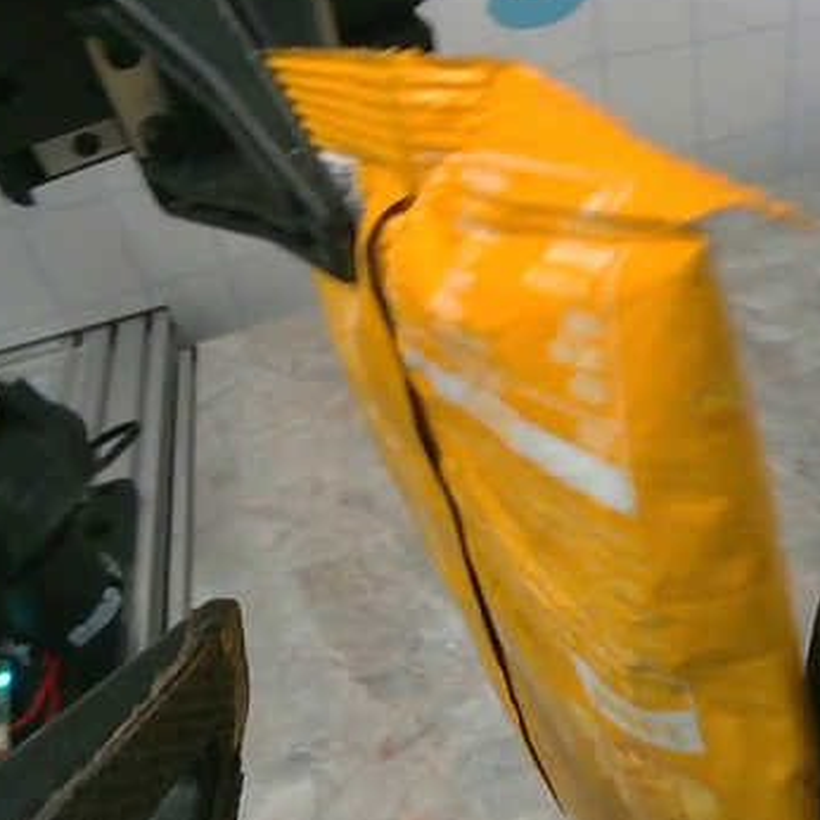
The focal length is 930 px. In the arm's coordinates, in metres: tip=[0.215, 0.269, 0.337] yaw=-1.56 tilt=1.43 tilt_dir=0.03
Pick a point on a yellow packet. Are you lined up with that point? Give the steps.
Yellow packet: at (534, 335)
Spot straight below the gripper: (529, 646)
Offset right in the image ≈ 0.005 m
Offset up in the image ≈ 0.003 m
Image right, in the arm's axes = (cos(yaw), sin(yaw)) = (cos(-1.56), sin(-1.56)) = (0.011, -1.000)
Image up, in the arm's axes = (-sin(yaw), cos(yaw)) = (1.000, 0.011)
Move = offset right × image right + offset up × image up = 0.005 × (0.011, -1.000) + 0.003 × (1.000, 0.011) = (0.003, -0.005) m
Target = tip + move = (0.215, 0.269) + (0.003, -0.005) = (0.218, 0.264) m
Length of the move = √(0.003² + (-0.005)²) = 0.006 m
Lined up (within 0.02 m)? 0.006 < 0.02, so yes
